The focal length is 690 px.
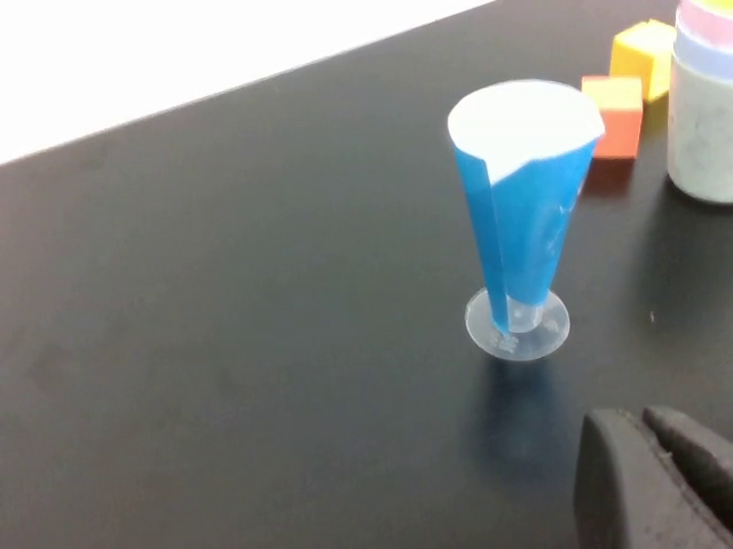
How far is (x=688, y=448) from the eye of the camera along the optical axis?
9.7 cm

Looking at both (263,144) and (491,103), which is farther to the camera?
(263,144)

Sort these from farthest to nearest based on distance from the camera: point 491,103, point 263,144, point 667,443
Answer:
point 263,144 → point 491,103 → point 667,443

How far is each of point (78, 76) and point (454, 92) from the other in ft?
1.006

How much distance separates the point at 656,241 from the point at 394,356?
6.68 inches

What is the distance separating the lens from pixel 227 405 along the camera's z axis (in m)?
0.366

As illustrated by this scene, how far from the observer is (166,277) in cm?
44.9

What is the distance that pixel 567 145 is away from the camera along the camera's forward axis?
0.869ft

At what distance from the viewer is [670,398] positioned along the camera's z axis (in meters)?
0.331

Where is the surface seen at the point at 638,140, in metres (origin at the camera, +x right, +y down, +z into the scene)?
(0.185, -0.098, 0.483)

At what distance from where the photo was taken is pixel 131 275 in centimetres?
45.6

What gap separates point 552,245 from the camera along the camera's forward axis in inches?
12.20

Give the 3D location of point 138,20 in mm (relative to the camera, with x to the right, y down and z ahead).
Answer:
(-187, -212, 568)

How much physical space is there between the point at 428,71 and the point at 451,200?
0.181 meters

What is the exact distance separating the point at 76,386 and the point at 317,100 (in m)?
0.312

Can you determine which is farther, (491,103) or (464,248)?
(464,248)

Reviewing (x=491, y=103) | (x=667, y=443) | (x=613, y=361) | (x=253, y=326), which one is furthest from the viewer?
(x=253, y=326)

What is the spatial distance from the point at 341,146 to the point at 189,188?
0.118 meters

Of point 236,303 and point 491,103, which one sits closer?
point 491,103

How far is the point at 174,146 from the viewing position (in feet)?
1.855

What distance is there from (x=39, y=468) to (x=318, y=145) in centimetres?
29.8

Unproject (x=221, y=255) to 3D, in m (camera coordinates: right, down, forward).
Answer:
(-0.097, -0.017, 0.457)

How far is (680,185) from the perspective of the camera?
0.433 metres
